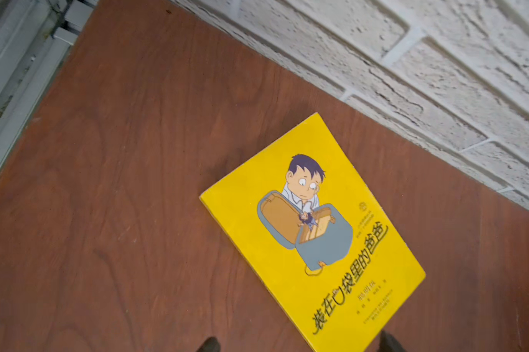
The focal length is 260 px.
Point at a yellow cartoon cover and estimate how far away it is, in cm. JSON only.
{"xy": [295, 208], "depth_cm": 25.7}
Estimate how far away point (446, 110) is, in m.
0.297
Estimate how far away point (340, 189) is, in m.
0.282
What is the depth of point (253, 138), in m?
0.263
